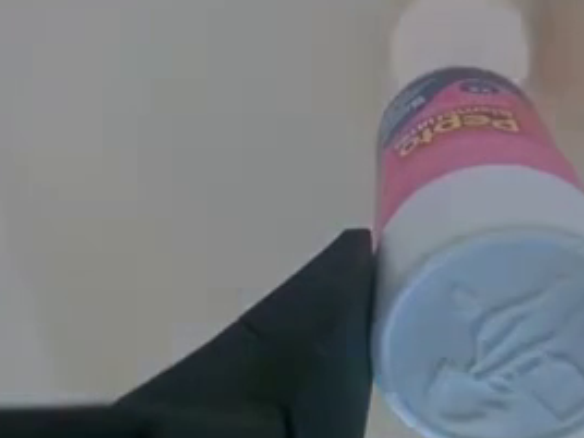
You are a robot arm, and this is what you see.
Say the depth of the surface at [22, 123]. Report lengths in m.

0.295

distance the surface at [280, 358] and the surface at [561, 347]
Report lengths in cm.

3.5

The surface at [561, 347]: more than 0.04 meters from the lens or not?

Yes

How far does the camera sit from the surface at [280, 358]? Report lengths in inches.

2.7

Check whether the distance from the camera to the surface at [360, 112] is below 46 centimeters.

Yes

